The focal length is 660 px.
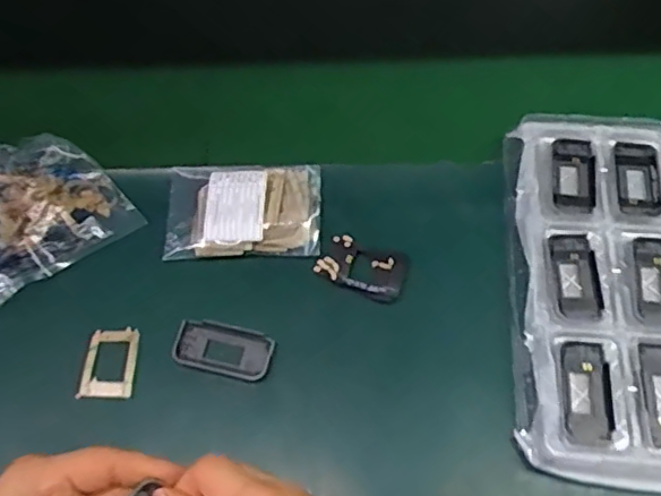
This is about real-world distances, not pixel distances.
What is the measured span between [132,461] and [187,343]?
182 mm

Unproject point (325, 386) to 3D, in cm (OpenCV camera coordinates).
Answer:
(-0.4, 12.0, 57.4)

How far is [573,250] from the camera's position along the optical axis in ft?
1.765

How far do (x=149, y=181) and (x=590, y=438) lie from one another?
0.425 metres

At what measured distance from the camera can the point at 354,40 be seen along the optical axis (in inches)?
46.93

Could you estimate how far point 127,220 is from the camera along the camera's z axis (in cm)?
59.9

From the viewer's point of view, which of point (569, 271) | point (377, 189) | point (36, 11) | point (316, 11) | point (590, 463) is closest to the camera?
point (590, 463)

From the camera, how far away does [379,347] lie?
563mm

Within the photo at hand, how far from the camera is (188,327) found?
537 mm

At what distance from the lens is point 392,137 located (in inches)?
36.43

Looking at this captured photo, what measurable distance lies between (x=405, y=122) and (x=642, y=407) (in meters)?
0.522

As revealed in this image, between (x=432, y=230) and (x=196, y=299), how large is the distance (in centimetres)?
21.6

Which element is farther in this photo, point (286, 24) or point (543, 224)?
point (286, 24)

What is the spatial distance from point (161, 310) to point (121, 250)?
0.063 meters

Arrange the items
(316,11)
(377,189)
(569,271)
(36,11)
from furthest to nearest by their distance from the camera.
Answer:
(316,11), (36,11), (377,189), (569,271)

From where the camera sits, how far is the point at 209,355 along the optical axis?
0.534 m

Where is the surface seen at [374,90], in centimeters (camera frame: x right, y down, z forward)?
(5.7, -20.5, 86.0)

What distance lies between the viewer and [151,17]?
37.16 inches

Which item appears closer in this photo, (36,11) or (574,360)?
(574,360)

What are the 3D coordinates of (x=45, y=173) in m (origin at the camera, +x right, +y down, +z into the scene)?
(-0.256, -0.067, 0.595)

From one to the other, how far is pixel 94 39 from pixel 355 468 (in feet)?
2.577

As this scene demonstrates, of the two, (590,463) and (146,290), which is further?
(146,290)

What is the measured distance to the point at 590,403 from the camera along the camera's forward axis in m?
0.484
